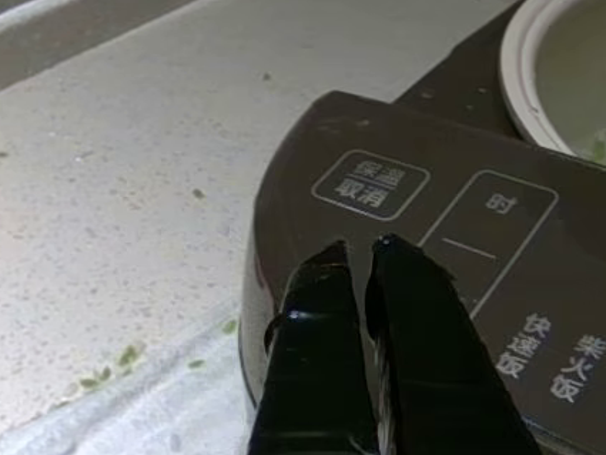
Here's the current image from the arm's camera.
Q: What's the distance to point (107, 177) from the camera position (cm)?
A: Roughly 54.5 centimeters.
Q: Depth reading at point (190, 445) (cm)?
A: Roughly 37.7 centimeters.
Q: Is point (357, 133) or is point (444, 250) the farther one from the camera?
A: Point (357, 133).
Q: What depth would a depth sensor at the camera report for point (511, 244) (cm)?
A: Roughly 18.2 centimeters.
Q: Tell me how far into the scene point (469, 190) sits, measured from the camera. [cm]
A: Roughly 19.5 centimeters.
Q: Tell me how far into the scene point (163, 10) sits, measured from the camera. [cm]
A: Roughly 70.9 centimeters.
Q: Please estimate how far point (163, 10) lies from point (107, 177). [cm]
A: Roughly 21.2 centimeters.
